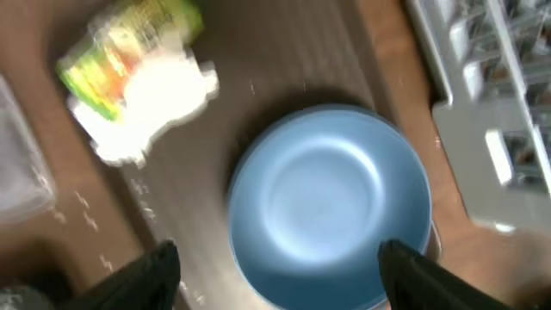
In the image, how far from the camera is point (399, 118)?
1.063ft

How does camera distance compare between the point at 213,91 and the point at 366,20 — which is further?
the point at 366,20

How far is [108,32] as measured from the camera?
24.5 cm

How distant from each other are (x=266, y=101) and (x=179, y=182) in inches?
4.82

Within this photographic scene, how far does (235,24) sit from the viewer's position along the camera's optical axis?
284 millimetres

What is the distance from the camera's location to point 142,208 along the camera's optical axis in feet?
0.910

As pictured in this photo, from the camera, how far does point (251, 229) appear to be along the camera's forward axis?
0.946 ft

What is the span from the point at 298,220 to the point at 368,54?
0.654ft

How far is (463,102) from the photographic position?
28.5cm

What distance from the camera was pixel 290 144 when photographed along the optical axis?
0.287 m

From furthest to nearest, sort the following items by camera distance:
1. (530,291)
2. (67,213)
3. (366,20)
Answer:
1. (530,291)
2. (366,20)
3. (67,213)

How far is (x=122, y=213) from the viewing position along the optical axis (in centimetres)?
27.5

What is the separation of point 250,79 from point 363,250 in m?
0.225

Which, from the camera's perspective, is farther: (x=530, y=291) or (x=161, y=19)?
(x=530, y=291)

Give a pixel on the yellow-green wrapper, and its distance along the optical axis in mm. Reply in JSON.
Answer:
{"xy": [129, 52], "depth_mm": 251}

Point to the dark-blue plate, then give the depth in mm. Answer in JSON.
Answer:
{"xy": [331, 202], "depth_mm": 311}

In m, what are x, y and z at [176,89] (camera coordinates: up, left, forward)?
(0.061, 0.092, 0.254)

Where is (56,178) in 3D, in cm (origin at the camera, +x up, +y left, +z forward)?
(-2.2, 21.0, 26.3)

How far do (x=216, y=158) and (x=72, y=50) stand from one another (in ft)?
0.543
